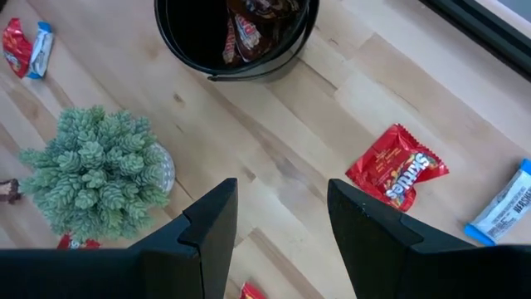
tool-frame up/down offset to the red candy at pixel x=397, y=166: 6.4 centimeters down.
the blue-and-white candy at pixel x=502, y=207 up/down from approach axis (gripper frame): 8.9 centimeters down.
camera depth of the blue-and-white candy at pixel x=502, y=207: 25.9 centimeters.
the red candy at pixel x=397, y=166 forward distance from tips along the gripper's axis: 16.5 centimeters.
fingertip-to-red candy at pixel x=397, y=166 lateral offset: 13.0 centimeters right.
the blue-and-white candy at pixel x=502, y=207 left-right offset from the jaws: 22.0 centimeters right.
